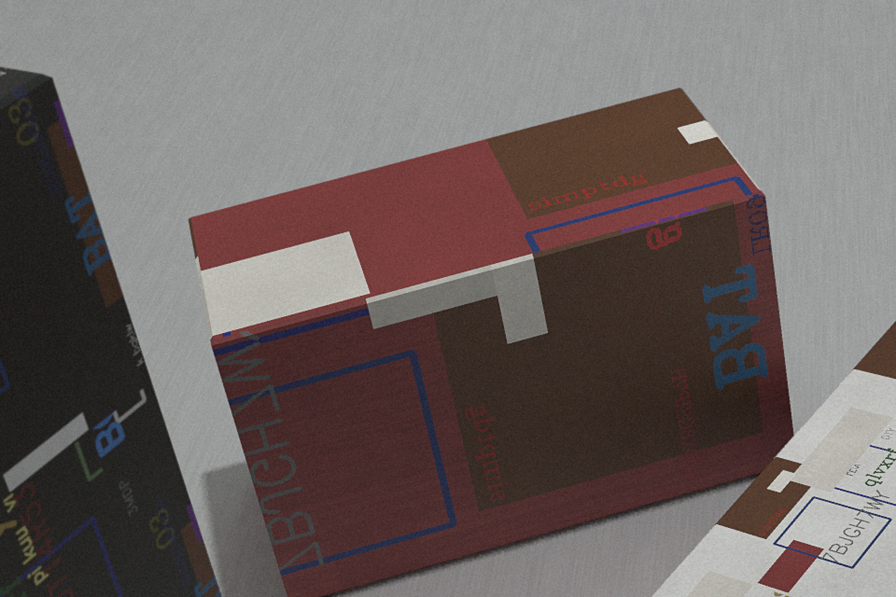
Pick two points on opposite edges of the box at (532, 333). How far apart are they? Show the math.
Real span ≈ 12.5 cm
Edges: (232, 413), (773, 269)
Span in pixels = sqrt((773 - 232)^2 + (413 - 269)^2) = 560 px
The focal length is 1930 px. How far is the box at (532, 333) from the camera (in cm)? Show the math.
Distance from the camera = focal length * real span / span in pixels = 1930 * 12.5 / 560 = 43.1 cm
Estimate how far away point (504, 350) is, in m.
0.43
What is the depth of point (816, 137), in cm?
59.8
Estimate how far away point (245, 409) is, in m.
0.42
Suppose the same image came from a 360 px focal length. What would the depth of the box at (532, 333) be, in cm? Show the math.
Distance from the camera = focal length * real span / span in pixels = 360 * 12.5 / 560 = 8.0 cm
